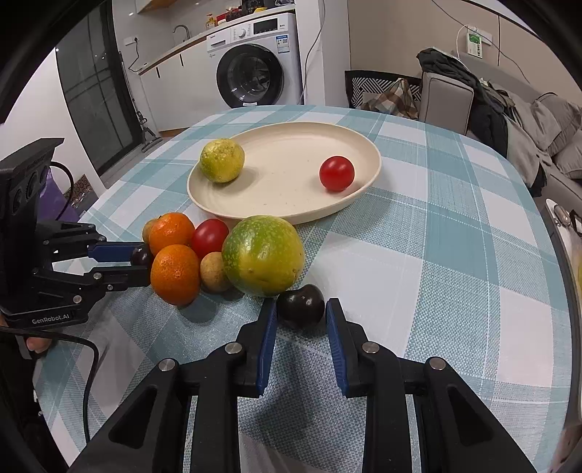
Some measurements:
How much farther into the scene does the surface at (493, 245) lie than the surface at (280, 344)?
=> 2.7 centimetres
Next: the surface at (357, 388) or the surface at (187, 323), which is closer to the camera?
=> the surface at (357, 388)
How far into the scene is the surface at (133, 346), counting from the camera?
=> 12.0 centimetres
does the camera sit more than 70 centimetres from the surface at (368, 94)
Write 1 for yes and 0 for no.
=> 1
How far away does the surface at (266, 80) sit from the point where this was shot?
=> 117.8 centimetres
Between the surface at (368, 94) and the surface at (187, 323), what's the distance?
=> 168.1 centimetres
